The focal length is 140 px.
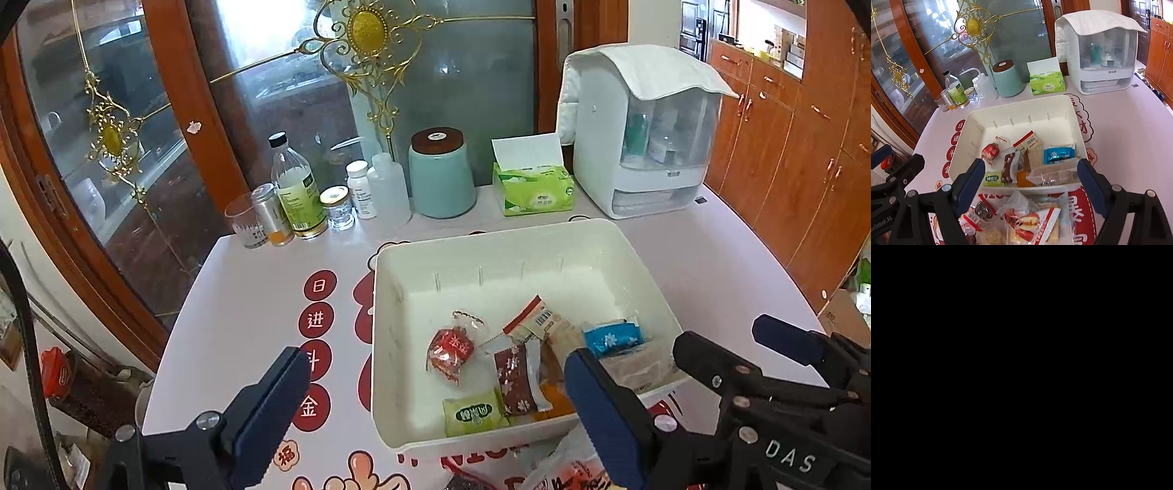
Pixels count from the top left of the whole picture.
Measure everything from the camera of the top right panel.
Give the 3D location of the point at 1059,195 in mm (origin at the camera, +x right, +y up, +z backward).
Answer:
(80, -159, -257)

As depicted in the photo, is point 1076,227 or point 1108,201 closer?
point 1108,201

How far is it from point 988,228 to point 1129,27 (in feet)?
2.22

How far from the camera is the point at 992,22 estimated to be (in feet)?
1.42

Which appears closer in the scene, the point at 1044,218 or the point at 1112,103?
the point at 1044,218

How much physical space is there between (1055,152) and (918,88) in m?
1.76

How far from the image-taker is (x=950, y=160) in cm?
41.9

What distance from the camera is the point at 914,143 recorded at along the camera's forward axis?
3.462 ft

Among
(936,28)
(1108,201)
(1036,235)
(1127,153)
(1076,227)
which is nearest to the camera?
(1108,201)

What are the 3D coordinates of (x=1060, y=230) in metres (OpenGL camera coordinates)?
(0.072, -0.217, -0.198)

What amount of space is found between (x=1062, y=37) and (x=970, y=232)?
0.68 meters

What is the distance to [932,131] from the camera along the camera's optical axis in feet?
1.88

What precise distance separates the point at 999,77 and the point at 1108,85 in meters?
0.41

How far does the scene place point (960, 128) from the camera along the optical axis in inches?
20.46

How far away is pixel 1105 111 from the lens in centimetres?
38.5

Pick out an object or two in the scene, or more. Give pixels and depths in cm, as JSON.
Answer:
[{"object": "brown snowflake packet", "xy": [1008, 165], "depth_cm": 31.1}, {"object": "white bin", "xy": [1073, 112], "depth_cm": 31.4}]

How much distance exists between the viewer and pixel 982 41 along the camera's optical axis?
490 mm

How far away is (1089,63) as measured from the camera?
362mm
